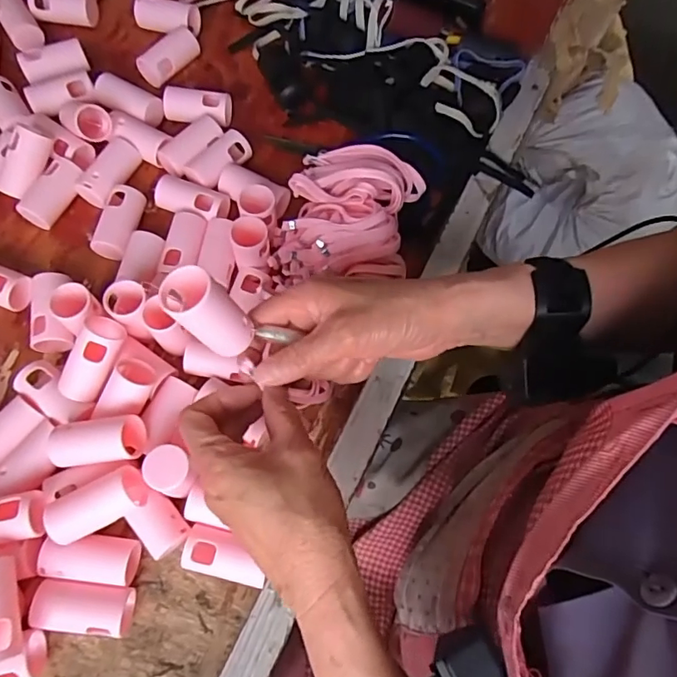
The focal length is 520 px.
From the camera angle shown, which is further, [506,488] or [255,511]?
[506,488]

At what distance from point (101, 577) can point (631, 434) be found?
34.7cm

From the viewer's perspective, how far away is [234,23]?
1.893ft

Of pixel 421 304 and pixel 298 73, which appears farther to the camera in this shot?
pixel 298 73

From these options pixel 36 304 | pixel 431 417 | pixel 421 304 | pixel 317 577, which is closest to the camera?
pixel 317 577

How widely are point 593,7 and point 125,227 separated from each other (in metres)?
0.564

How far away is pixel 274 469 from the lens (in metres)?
0.272

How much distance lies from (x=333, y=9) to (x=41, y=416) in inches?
19.35

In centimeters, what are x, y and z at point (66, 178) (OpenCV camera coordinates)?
(-24.6, -14.5, 47.4)

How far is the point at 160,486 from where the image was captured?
355mm

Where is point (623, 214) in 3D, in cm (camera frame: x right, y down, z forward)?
(45.7, -20.0, 83.9)

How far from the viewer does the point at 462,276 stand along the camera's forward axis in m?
0.318

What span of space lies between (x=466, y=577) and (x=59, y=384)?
323 mm

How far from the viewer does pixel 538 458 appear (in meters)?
0.356

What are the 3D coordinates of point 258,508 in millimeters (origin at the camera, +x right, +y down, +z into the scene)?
(-41, 86, 264)

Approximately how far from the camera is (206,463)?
0.906 feet

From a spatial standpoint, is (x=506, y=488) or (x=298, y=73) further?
(x=298, y=73)

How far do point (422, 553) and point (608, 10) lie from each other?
24.88 inches

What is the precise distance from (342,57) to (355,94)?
1.89 inches

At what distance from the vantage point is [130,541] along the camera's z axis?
37.7cm

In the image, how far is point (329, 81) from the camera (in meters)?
0.529

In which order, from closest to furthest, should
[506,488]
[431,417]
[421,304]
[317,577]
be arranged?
[317,577] → [421,304] → [506,488] → [431,417]

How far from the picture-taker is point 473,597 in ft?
1.043
